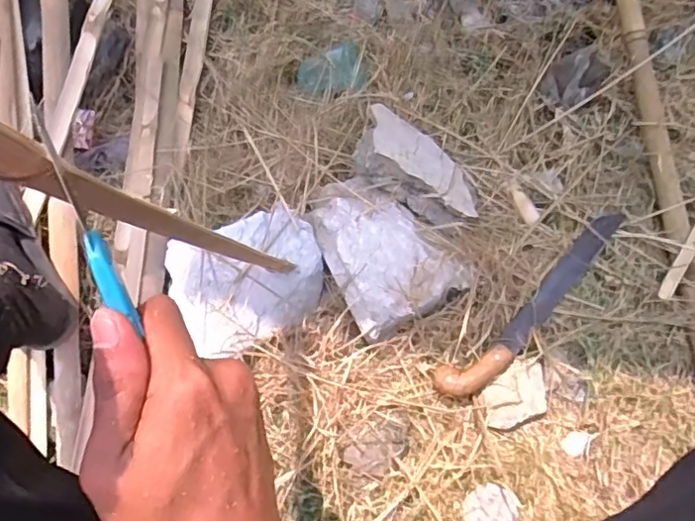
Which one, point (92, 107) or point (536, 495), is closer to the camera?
point (536, 495)

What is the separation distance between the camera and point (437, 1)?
3.027 ft

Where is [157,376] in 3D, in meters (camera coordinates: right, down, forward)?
(-0.074, 0.046, 0.228)

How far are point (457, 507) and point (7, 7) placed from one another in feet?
2.64

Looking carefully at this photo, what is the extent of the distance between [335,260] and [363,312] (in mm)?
76

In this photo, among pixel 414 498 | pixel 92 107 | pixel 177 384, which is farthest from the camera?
pixel 92 107

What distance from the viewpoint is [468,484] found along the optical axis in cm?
67.9

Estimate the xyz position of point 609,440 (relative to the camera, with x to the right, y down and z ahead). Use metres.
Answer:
(0.319, 0.219, 0.708)

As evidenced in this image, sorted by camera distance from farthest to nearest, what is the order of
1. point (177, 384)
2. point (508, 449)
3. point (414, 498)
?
point (508, 449) → point (414, 498) → point (177, 384)

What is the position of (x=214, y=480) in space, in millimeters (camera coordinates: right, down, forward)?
(-52, 86, 227)

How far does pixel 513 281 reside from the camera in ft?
2.40

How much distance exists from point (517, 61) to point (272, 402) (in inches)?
22.59

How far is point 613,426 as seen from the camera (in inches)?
28.01

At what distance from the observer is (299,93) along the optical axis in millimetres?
849

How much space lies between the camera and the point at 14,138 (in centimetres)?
18.9

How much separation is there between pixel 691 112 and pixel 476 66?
303mm

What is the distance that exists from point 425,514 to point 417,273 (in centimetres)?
26.6

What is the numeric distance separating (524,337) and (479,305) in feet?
0.21

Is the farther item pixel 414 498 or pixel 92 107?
pixel 92 107

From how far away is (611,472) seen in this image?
69.1cm

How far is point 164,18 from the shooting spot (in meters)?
0.84

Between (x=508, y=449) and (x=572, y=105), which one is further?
(x=572, y=105)

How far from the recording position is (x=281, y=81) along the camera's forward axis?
2.766ft
